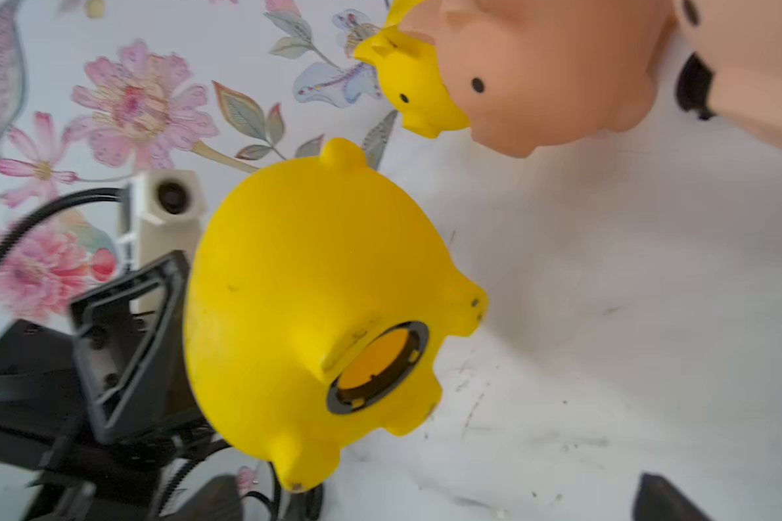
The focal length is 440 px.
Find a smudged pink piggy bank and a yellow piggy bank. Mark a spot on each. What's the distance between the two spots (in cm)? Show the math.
Smudged pink piggy bank: at (548, 23), depth ≈ 16.4 cm
Yellow piggy bank: at (328, 294), depth ≈ 12.8 cm
Difference across the image ≈ 11.6 cm
Depth difference = 16.4 - 12.8 = 3.6 cm
Total distance = √(difference across the image² + depth difference²) = √(11.6² + 3.6²) = 12.1 cm
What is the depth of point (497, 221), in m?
0.290
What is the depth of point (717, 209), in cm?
16.4
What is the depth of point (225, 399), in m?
0.134
